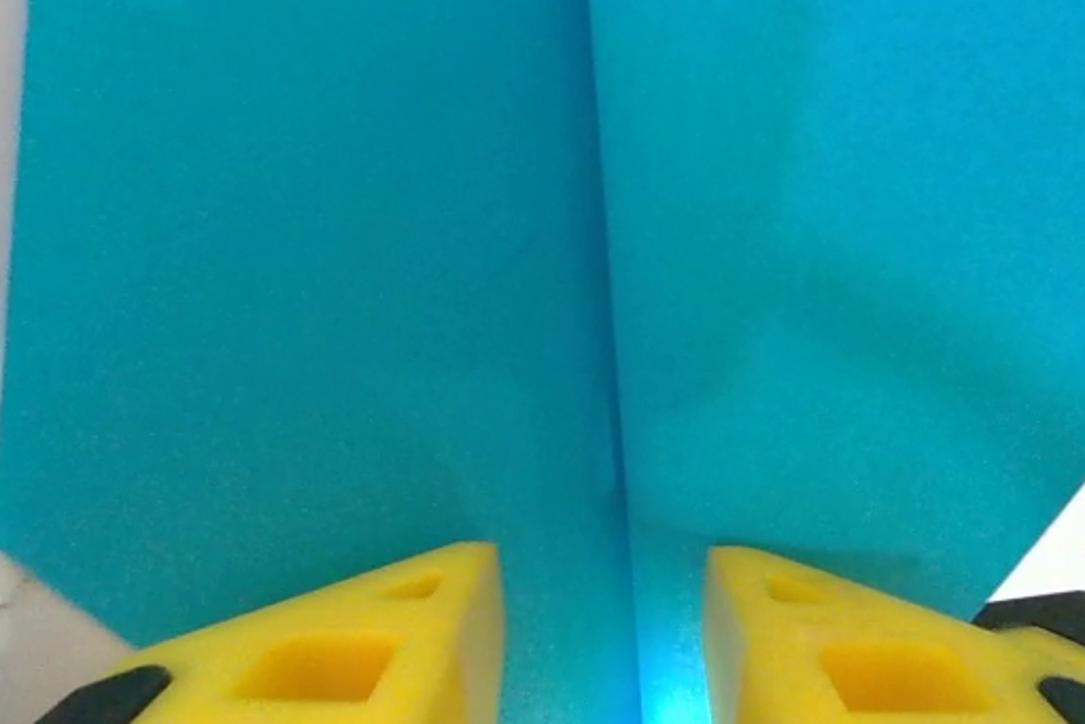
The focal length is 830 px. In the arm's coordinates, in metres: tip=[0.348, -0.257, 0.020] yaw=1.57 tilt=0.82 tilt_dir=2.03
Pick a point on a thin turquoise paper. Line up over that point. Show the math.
Thin turquoise paper: pixel (313, 311)
Going straight down, the gripper lands at: (574, 572)
Gap right in the picture: about -0.027 m
Gap up in the picture: about 0.034 m
Picture right, in the arm's axes = (cos(yaw), sin(yaw)) = (cos(1.57), sin(1.57)) = (0.001, 1.000)
Picture up, in the arm's axes = (-sin(yaw), cos(yaw)) = (-1.000, 0.001)
Move = gap right * picture right + gap up * picture up = -0.027 * (0.001, 1.000) + 0.034 * (-1.000, 0.001) = (-0.034, -0.027) m
Target = tip + move = (0.348, -0.257) + (-0.034, -0.027) = (0.314, -0.284) m
Length of the move = sqrt((-0.034)^2 + (-0.027)^2) = 0.043 m
Lined up to begin with (within 0.02 m)? 0.043 >= 0.02, so no
